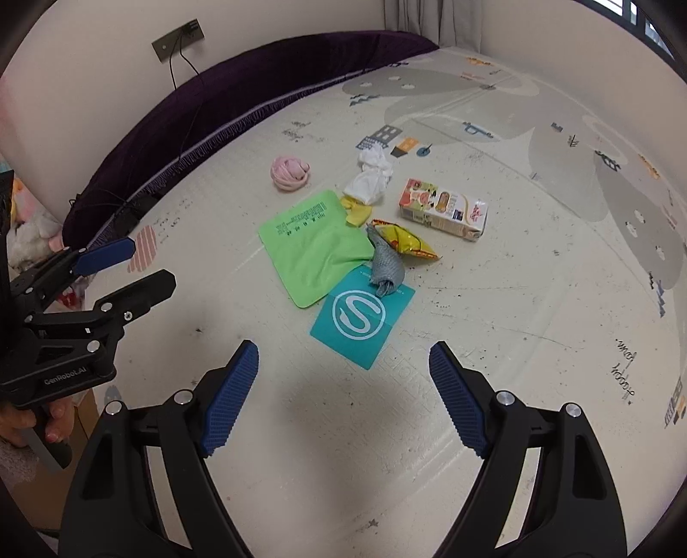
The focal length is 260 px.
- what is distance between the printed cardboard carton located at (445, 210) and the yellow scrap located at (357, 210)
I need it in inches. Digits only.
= 5.2
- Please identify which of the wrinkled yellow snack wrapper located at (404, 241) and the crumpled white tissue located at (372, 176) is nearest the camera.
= wrinkled yellow snack wrapper
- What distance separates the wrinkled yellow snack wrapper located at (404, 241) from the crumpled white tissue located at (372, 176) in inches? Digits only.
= 5.5
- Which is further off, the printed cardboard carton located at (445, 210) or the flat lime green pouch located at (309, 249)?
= flat lime green pouch
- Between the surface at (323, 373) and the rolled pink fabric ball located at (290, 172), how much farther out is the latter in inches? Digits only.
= 4.3
